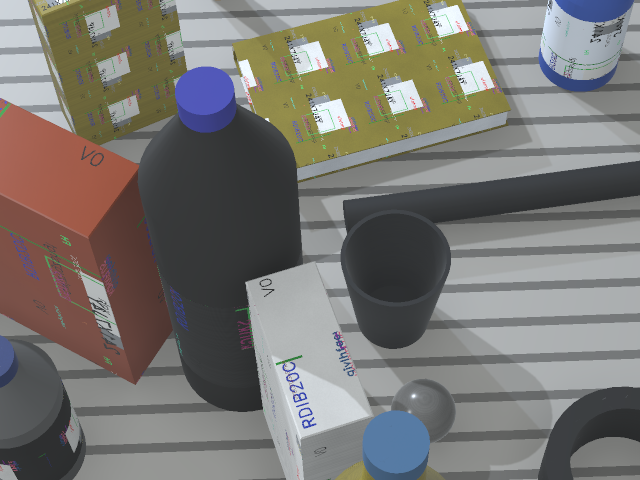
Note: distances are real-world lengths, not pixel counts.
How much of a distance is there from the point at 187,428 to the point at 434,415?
0.552ft

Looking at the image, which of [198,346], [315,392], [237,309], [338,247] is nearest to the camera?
[315,392]

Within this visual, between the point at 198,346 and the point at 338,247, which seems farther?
the point at 338,247

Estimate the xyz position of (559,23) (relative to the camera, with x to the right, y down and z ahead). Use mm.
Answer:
(173, -157, 1055)

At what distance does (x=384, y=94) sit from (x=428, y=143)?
0.161 ft

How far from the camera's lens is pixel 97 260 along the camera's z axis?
84.4 cm

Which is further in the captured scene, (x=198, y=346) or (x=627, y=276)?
(x=627, y=276)

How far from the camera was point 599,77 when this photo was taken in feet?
3.598

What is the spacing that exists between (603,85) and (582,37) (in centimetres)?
7.1

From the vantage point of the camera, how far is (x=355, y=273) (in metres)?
0.983

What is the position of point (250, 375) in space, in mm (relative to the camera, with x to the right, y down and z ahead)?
(-45, 87, 935)

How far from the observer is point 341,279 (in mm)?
1033

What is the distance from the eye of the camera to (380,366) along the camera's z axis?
3.278ft

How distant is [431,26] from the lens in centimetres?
111.6

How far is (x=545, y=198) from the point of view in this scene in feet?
3.410

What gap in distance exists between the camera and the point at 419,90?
108.7 cm

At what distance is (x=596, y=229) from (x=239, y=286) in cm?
33.1
